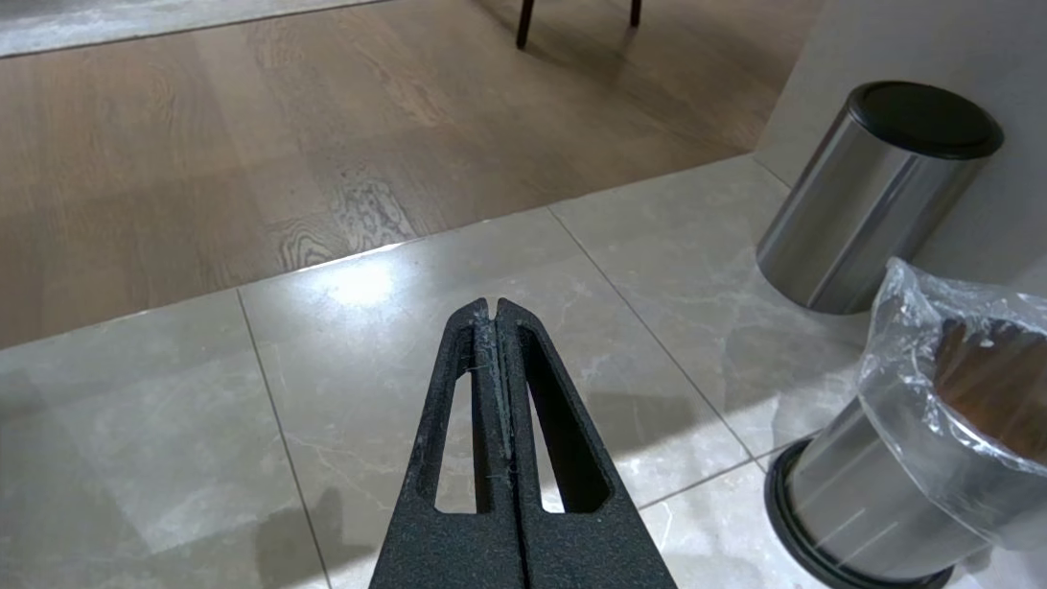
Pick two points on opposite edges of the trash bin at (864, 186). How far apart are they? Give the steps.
Actual size ≈ 21.2 cm
Opposite edges: (818, 149), (926, 236)
Apparent size = √((926 - 818)² + (236 - 149)²) = 139 px
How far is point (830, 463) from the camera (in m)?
0.749
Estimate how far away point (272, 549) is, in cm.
79.5
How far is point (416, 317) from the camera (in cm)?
106.8
